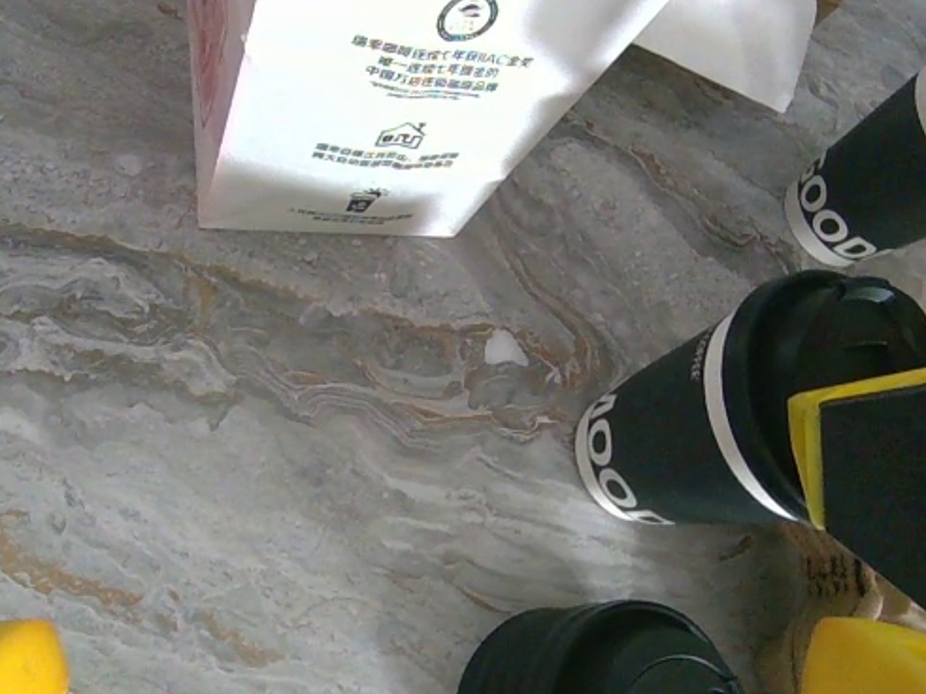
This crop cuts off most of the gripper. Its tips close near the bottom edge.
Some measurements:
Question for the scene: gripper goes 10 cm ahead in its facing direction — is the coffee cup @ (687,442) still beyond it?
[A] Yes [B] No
[A]
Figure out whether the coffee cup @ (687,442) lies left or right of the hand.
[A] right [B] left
[A]
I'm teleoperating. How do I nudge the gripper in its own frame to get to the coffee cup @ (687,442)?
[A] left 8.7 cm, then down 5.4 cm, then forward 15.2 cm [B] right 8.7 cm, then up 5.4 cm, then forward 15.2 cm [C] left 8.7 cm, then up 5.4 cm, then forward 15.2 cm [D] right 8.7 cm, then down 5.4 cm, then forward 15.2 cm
[D]
